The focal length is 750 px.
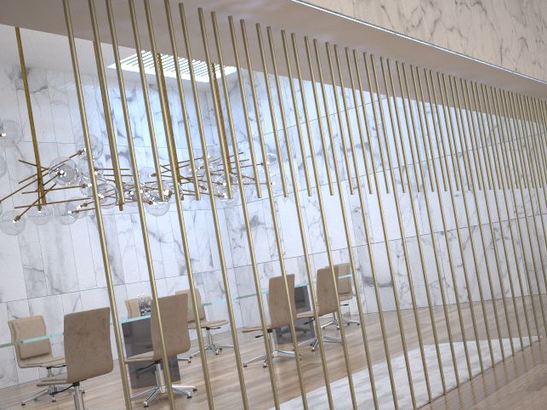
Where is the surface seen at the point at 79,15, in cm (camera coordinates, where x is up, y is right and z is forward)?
(95, -98, 386)

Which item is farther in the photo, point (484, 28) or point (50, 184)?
point (50, 184)

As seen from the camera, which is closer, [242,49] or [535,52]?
[242,49]

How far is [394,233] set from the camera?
13421 mm

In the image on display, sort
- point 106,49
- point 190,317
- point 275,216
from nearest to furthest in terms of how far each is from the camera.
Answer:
point 275,216 → point 190,317 → point 106,49

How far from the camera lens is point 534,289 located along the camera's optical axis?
1196 cm

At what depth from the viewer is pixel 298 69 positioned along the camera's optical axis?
14.8 feet

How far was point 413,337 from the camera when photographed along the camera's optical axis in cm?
901

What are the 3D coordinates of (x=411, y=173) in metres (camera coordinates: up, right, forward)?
(0.54, 2.41, 13.19)

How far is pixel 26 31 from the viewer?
431 inches

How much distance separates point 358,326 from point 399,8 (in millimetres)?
7200

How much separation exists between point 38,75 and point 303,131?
4.89m

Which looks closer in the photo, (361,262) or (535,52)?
(535,52)

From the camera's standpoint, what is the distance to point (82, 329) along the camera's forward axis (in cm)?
640

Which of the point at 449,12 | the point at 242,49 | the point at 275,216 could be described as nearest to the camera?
the point at 275,216

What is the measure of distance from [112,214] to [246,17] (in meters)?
9.51

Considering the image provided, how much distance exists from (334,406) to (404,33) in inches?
106

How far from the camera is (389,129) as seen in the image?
13436mm

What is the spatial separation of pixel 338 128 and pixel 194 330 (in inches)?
185

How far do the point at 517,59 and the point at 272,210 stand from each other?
3981 millimetres

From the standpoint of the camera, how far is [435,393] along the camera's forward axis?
5.32 meters

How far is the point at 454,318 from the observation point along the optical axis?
34.1 ft

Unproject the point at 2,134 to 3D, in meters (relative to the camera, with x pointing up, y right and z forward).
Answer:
(0.68, -2.65, 7.45)
